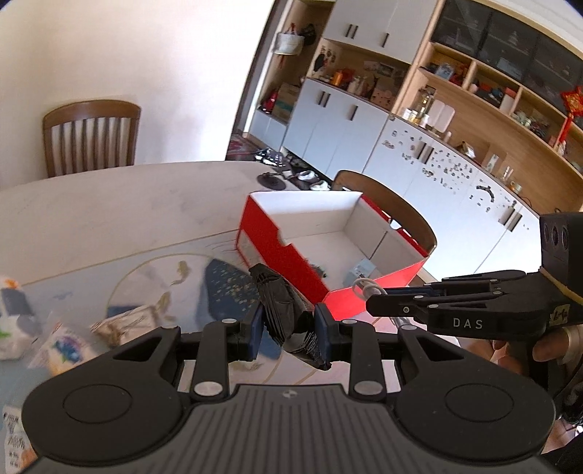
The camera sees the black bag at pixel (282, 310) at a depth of 0.14 meters.
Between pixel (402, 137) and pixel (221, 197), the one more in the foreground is pixel (221, 197).
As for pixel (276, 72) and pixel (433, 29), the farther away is pixel (276, 72).
